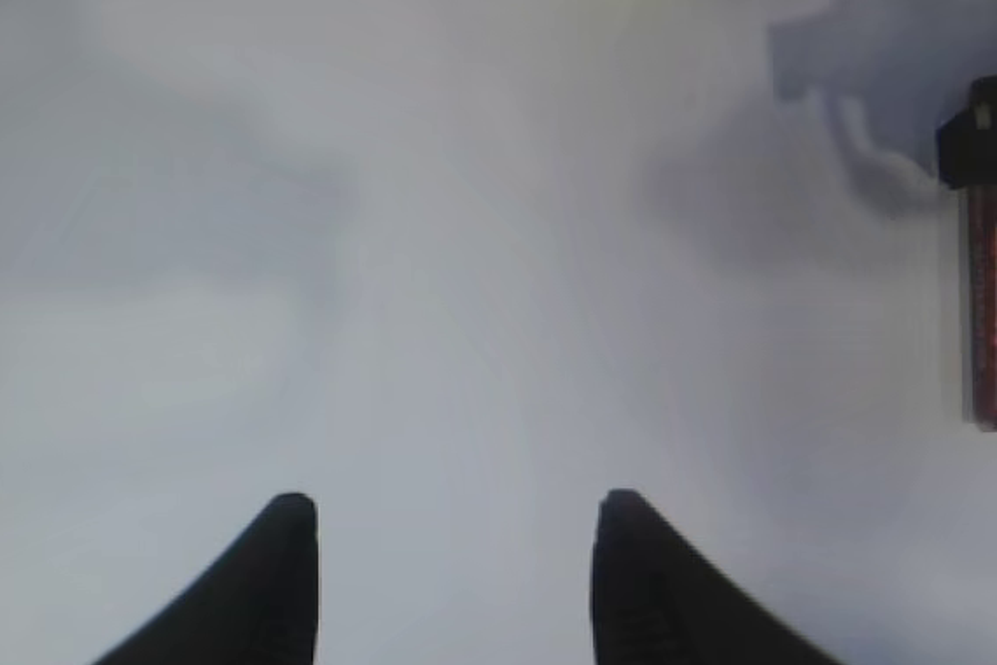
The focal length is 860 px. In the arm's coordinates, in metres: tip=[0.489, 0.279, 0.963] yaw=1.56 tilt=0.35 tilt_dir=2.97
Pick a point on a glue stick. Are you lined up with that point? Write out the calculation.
Glue stick: at (980, 308)
Spot straight below the gripper: (412, 399)
Gap right in the picture ≈ 0.210 m
Gap up in the picture ≈ 0.037 m
Picture right, in the arm's axes = (cos(yaw), sin(yaw)) = (cos(1.56), sin(1.56)) = (0.011, 1.000)
Picture up, in the arm's axes = (-sin(yaw), cos(yaw)) = (-1.000, 0.011)
Move = gap right × picture right + gap up × picture up = 0.210 × (0.011, 1.000) + 0.037 × (-1.000, 0.011) = (-0.035, 0.210) m
Goal = tip + move = (0.489, 0.279) + (-0.035, 0.210) = (0.454, 0.489) m
Length of the move = √((-0.035)² + 0.210²) = 0.213 m
Lined up (within 0.02 m)? 0.213 ≥ 0.02, so no
